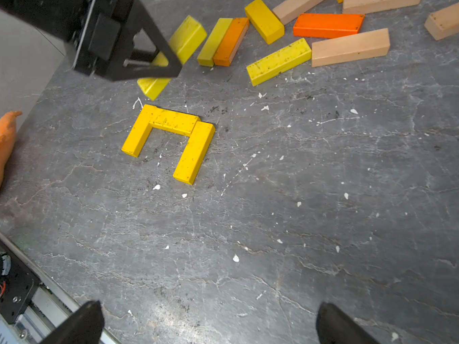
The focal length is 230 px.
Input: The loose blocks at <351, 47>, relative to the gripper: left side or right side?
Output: right
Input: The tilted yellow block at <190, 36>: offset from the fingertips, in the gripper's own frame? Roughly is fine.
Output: left 3cm; up 11cm; forward 21cm
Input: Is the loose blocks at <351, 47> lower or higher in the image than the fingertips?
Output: higher
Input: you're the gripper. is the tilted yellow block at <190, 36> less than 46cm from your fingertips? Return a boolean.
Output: true
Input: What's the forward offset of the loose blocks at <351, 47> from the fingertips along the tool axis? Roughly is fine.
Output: 28cm
